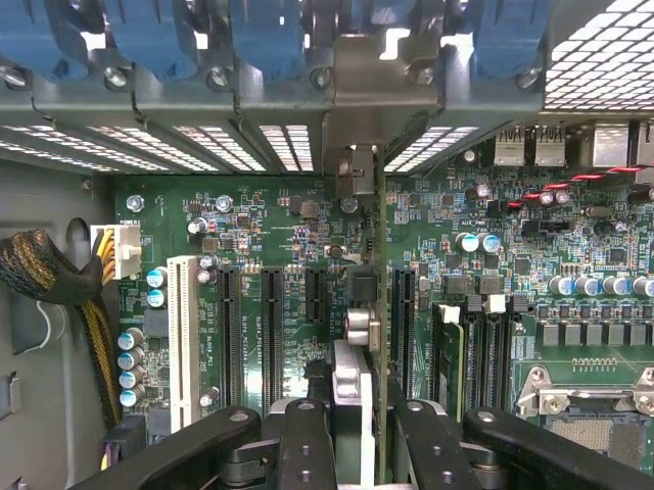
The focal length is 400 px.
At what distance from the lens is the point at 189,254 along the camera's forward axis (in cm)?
19.0

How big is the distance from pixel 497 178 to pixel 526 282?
0.052m

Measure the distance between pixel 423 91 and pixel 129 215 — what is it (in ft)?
0.516

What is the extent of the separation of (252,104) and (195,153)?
5.9 centimetres

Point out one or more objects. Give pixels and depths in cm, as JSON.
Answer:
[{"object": "gpu", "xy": [379, 338], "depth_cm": 12.1}, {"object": "motherboard", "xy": [296, 245], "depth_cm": 19.1}]

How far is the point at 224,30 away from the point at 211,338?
0.147m

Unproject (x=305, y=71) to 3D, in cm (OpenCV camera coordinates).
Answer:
(-0.4, -3.5, 7.9)

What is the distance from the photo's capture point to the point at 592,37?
9.4cm

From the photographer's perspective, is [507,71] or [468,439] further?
[468,439]

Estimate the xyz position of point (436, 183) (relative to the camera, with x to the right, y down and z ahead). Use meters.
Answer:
(0.052, -0.031, 0.190)

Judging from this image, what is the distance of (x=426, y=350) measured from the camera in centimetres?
19.4

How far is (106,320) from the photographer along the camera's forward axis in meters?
0.179

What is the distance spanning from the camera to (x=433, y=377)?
0.192 meters

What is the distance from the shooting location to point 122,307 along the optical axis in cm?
19.2

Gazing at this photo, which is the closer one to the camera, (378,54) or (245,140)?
(378,54)

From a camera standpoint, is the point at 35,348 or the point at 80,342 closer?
the point at 35,348

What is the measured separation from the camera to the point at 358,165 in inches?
4.56

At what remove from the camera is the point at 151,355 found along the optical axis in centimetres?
19.3
